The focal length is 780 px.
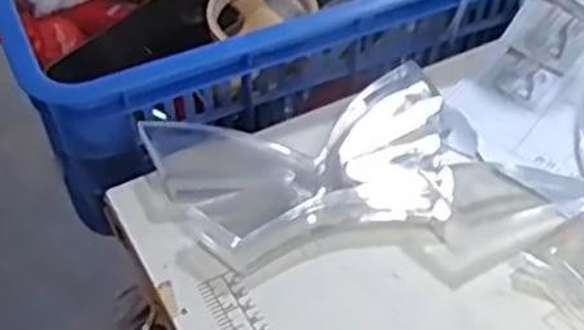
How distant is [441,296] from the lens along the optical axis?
49.4cm

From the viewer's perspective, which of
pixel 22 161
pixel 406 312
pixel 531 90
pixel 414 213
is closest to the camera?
pixel 406 312

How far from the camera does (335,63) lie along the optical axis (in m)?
0.641

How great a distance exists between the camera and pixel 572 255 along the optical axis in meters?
0.509

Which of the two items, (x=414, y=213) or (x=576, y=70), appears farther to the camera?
(x=576, y=70)

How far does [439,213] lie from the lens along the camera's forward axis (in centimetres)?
53.6

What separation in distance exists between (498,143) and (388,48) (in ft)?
0.443

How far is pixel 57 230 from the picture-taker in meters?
1.379

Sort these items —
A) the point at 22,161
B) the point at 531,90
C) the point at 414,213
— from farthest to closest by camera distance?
1. the point at 22,161
2. the point at 531,90
3. the point at 414,213

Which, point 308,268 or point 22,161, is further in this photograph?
point 22,161

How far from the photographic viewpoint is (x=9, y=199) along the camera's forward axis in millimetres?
1422

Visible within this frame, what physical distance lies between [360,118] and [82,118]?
19.7cm

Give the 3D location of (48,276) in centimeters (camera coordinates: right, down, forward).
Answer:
(-40.6, 18.5, 131.6)

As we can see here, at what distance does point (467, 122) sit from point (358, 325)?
18.8 cm

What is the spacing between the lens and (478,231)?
0.522 meters

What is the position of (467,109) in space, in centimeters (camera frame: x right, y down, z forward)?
(13.5, -4.2, 59.5)

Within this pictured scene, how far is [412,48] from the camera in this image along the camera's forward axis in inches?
26.15

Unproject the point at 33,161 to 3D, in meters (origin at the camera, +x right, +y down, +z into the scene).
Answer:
(-0.486, -0.006, 1.487)

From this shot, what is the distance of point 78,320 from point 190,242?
81.1 cm

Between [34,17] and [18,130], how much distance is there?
96.0 centimetres

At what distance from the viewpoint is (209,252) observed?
0.512m

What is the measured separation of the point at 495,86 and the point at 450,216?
14.3 cm
